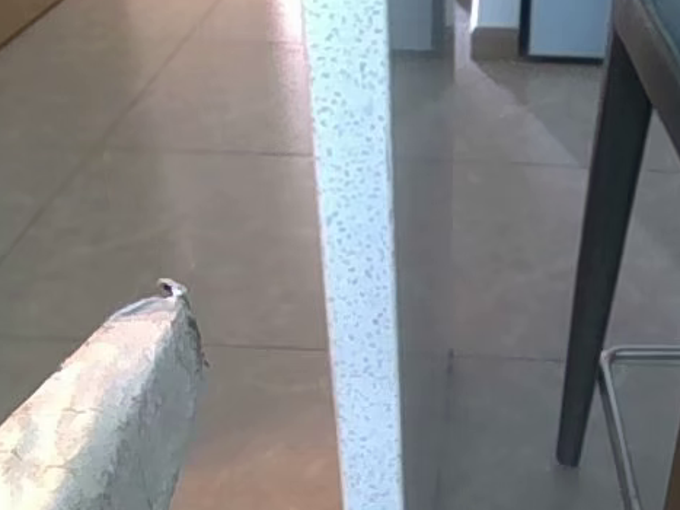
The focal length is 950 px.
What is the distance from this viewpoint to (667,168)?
1728 mm

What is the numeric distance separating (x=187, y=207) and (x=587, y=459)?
851 mm

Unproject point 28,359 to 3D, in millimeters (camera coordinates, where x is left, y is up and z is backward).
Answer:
(403, -142, -1302)

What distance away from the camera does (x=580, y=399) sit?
0.998m

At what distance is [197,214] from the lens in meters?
1.624

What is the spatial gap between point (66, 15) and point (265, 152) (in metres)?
0.986

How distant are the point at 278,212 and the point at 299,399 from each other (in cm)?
50.0

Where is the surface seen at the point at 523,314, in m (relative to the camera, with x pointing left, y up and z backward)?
(-0.265, -0.085, -1.329)

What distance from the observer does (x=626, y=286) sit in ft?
4.576

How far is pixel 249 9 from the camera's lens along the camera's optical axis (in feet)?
8.420

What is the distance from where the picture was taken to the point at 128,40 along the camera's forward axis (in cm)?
238.2

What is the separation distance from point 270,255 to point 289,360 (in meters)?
0.275

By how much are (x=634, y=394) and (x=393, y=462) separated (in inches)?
26.62

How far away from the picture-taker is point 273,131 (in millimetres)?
1906

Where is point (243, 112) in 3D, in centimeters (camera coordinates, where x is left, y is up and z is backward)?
(18.2, 27.8, -199.4)

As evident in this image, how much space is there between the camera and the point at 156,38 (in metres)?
2.380

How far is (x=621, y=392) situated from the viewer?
1.164m

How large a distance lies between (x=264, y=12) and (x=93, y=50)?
45.4cm
